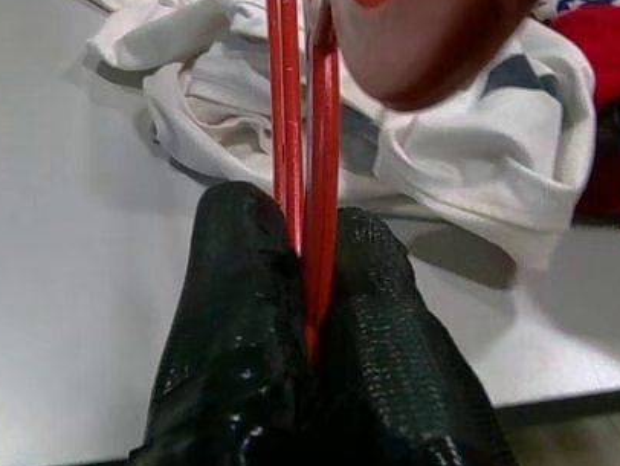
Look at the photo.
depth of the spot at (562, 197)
25.0 centimetres
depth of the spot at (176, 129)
32.3 centimetres
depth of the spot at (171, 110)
32.5 centimetres
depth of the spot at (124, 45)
40.3 centimetres
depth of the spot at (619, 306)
28.3 centimetres
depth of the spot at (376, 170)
28.2 centimetres
